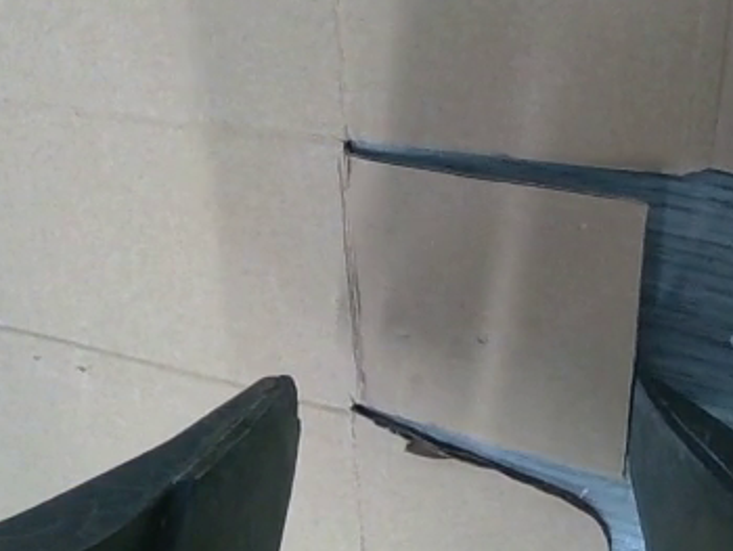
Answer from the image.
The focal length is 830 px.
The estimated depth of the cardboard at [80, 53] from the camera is 0.178 meters.
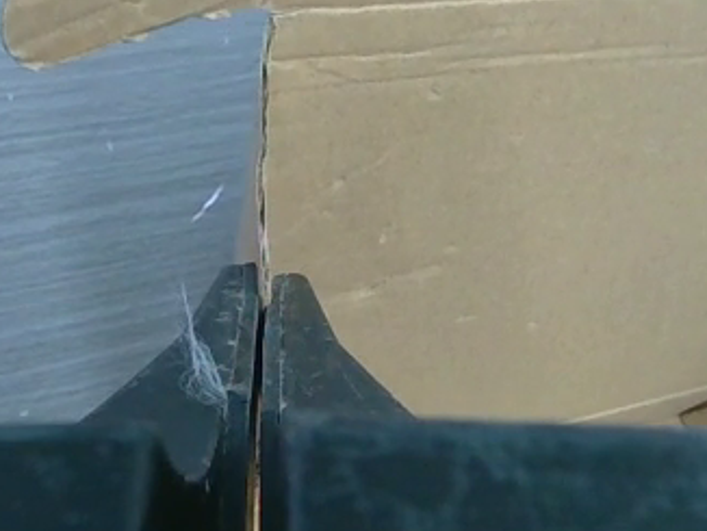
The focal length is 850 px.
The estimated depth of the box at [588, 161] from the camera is 0.211 meters.
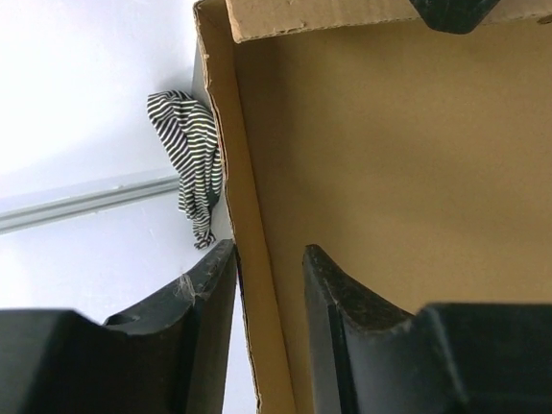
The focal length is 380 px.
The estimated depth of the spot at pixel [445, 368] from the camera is 0.037 meters.
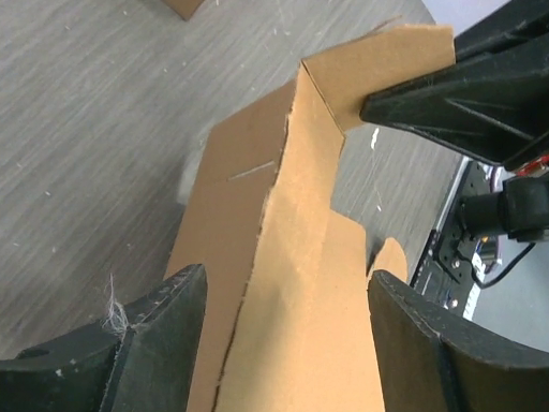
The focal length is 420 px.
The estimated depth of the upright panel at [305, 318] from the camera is 0.175 meters.
